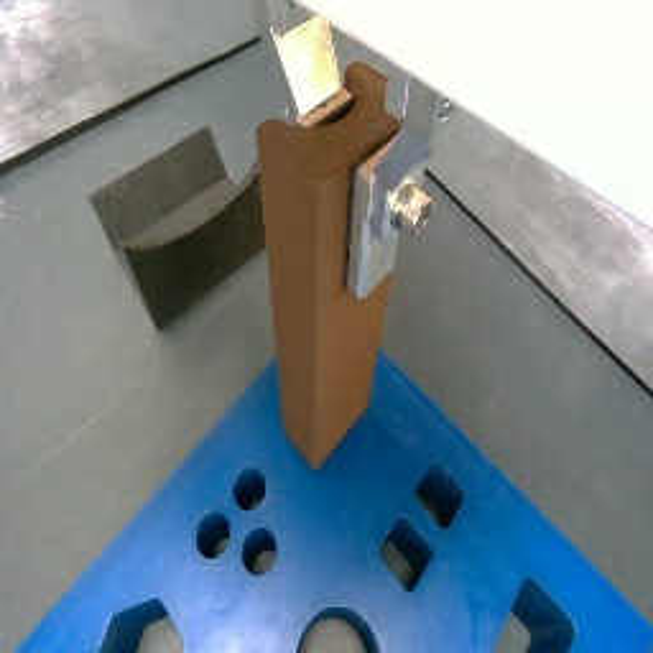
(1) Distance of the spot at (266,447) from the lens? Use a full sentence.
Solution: The spot at (266,447) sits 238 millimeters from the camera.
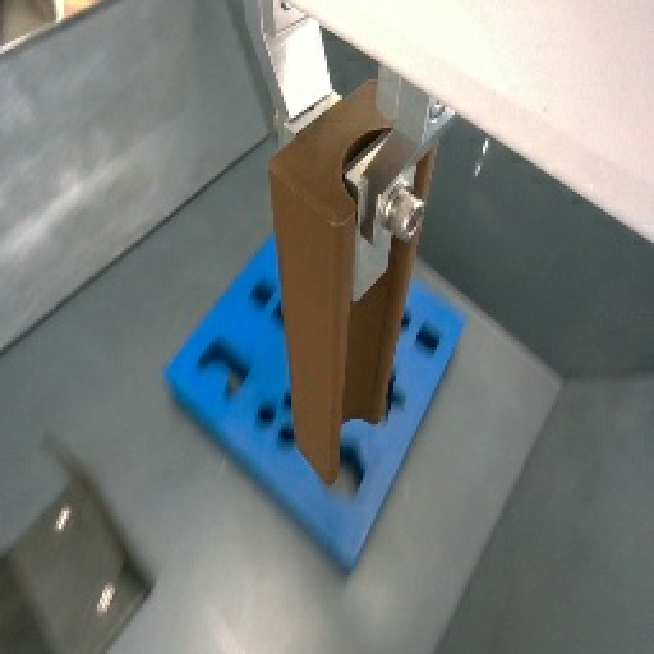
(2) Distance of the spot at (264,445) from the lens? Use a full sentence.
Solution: The spot at (264,445) sits 366 millimeters from the camera.
